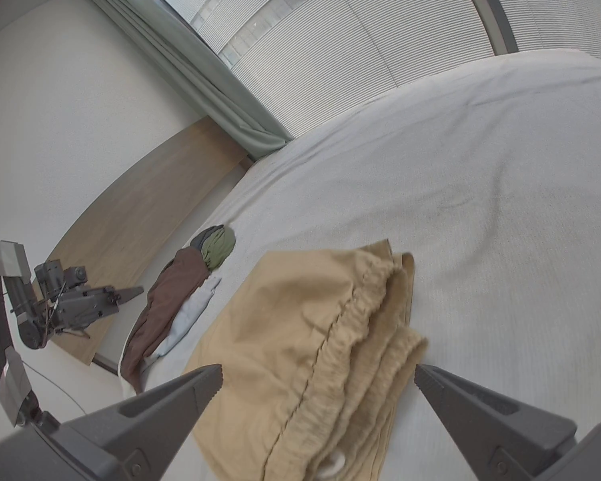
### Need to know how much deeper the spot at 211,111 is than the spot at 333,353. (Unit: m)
1.03

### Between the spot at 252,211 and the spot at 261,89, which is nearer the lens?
spot at 252,211

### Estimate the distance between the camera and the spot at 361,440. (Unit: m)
0.08

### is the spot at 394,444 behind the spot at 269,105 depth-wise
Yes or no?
no

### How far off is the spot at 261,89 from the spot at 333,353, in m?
1.48

